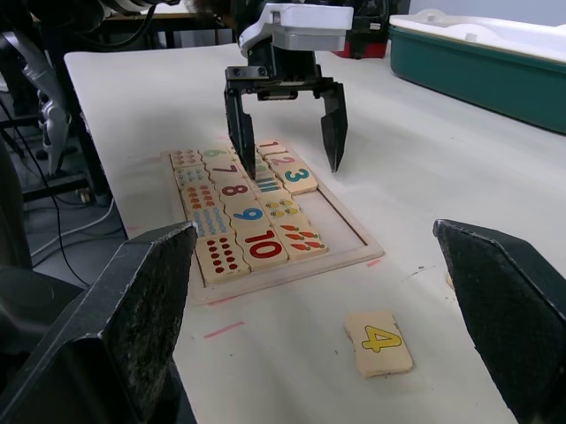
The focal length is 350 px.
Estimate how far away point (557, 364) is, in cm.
5.9
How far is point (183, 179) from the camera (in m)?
0.30
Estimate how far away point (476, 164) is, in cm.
34.9
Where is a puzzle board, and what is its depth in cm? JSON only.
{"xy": [271, 230], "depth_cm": 24.6}
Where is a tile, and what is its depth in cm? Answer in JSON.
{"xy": [380, 348], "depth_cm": 17.5}
